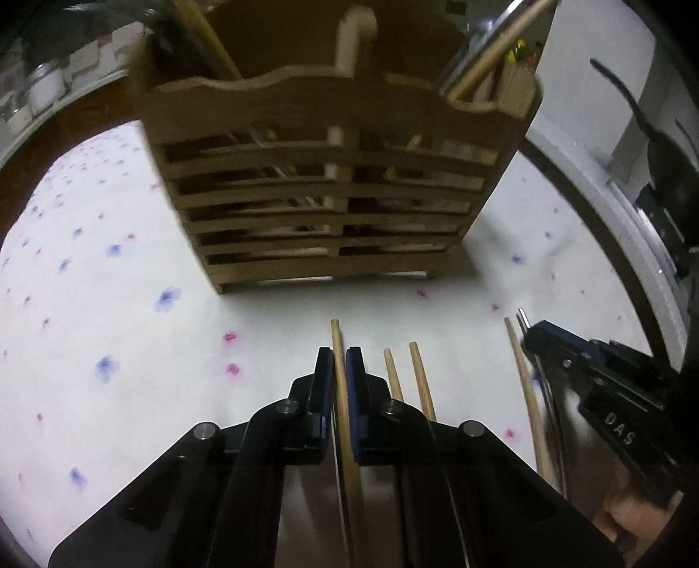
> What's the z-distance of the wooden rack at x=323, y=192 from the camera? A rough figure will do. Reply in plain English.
Seen from the camera, the wooden rack at x=323, y=192 lies at a depth of 100 mm.
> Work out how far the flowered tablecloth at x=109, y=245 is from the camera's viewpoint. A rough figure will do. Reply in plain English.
The distance from the camera to the flowered tablecloth at x=109, y=245 is 153 mm.
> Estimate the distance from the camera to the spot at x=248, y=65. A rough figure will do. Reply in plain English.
From where the picture was taken, the spot at x=248, y=65 is about 88 mm away.
